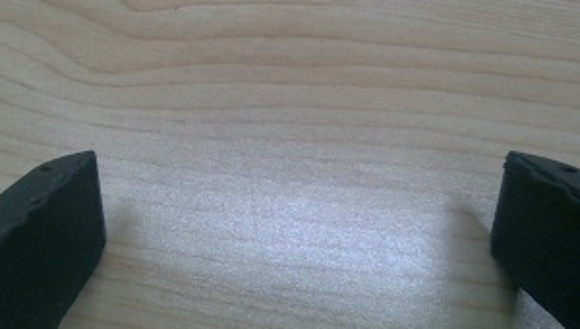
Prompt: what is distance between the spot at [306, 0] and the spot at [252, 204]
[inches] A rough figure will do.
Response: 3

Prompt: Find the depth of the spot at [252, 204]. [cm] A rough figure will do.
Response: 11

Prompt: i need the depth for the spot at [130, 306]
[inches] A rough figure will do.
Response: 4

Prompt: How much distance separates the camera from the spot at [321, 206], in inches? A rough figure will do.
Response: 4

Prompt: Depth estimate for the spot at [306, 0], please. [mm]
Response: 134

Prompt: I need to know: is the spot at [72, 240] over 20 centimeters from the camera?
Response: No.

